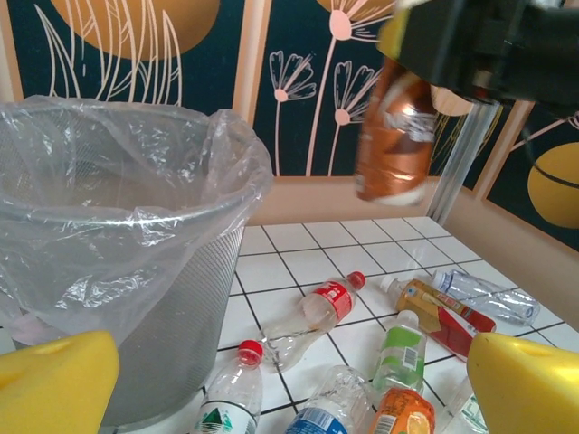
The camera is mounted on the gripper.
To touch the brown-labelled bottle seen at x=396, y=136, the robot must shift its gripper eight centimetres right, one centimetre up and twenty-one centimetres forward.
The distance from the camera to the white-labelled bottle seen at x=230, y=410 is thirty-five centimetres.
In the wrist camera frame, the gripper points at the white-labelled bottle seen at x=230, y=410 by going down.
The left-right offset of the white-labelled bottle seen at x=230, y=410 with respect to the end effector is six centimetres left.
